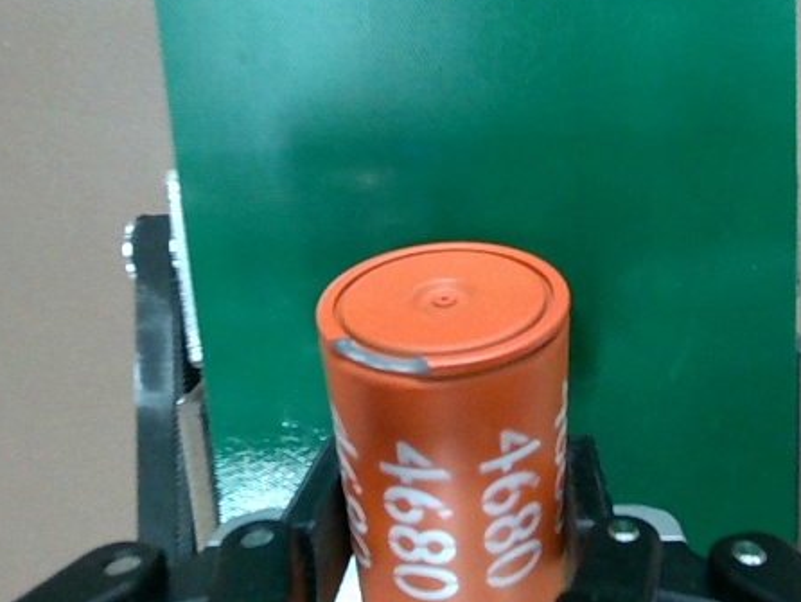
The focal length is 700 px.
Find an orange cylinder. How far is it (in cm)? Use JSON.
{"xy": [440, 336], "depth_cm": 12.2}
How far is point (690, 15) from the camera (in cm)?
16.3
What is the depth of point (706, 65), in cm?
16.5
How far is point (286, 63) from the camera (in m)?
0.158
